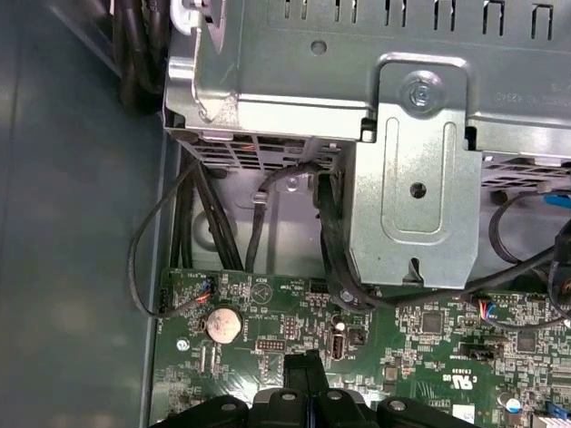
Estimate how far from the lens the metal bracket located at x=412, y=179 is. Use a full sentence.
The image puts the metal bracket located at x=412, y=179 at a depth of 13.4 cm.
I want to know how far point x=84, y=167 is from the camera. Use a full sentence.
Point x=84, y=167 lies at roughly 12.8 cm from the camera.
What's the distance to point x=86, y=74 from the camera position? Use a full sentence.
Point x=86, y=74 lies at roughly 12.9 cm from the camera.
